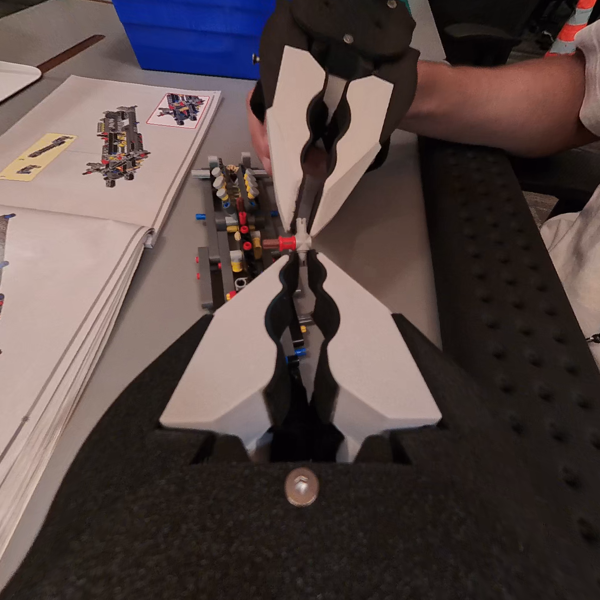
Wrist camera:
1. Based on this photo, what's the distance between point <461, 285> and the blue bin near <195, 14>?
0.445 meters
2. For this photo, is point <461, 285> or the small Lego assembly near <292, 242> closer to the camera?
The small Lego assembly near <292, 242>
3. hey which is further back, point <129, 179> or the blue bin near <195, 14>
The blue bin near <195, 14>
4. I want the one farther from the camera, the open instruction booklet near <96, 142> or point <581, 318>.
The open instruction booklet near <96, 142>
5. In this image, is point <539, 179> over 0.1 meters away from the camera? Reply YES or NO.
YES
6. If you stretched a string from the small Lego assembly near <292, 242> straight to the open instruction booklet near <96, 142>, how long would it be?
0.296 meters
